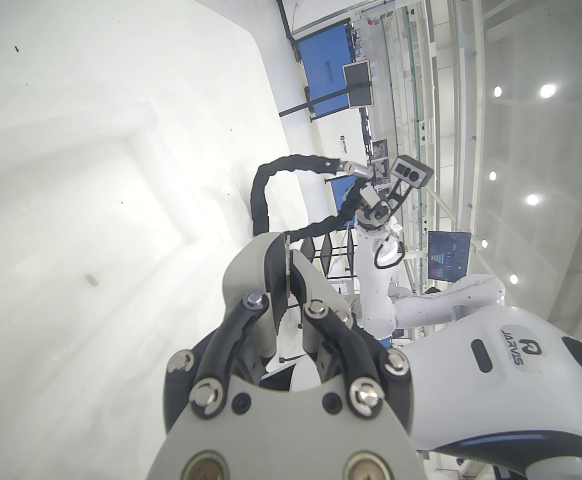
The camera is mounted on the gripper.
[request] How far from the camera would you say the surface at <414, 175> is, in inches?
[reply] 15.2 in
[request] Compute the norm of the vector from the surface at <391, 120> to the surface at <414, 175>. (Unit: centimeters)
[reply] 712.9 cm
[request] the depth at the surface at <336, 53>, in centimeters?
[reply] 338.4 cm
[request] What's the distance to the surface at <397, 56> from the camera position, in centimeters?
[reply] 532.4 cm
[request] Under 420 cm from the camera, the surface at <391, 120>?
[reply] No
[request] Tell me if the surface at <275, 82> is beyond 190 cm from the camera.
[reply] Yes
